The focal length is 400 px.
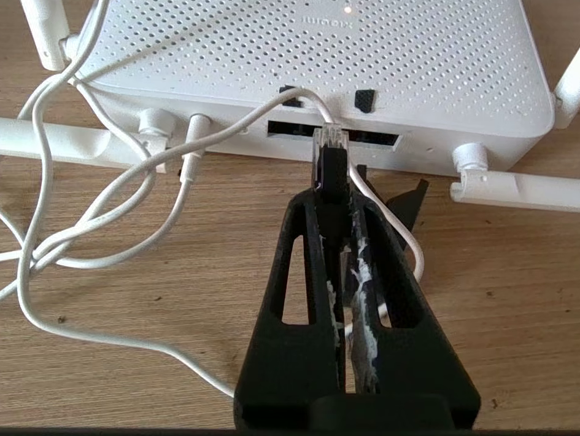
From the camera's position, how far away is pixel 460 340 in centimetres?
17.6

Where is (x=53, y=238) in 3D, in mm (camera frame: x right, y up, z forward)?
(-82, -7, 139)

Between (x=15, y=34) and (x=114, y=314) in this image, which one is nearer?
(x=114, y=314)

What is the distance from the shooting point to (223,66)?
0.602 feet

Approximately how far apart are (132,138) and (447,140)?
141mm

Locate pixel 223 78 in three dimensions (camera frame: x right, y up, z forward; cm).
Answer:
(-3.0, 6.3, 18.1)

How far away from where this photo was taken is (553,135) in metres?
0.227

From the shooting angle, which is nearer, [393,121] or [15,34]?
[393,121]

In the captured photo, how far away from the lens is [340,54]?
192mm

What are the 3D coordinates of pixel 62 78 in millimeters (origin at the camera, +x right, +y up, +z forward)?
(-97, 59, 170)

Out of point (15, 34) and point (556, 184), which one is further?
point (15, 34)

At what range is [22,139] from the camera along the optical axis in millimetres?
175

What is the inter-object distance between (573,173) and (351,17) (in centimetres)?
15.0

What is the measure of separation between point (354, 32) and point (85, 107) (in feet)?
0.474

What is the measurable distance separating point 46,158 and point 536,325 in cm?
22.8

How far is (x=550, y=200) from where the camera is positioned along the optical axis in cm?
18.2

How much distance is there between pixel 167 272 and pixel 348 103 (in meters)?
0.111

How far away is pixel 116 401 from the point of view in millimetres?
155

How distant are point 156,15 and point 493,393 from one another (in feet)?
0.760

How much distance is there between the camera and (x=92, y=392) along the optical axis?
0.511 ft

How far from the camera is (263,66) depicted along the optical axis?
0.184m
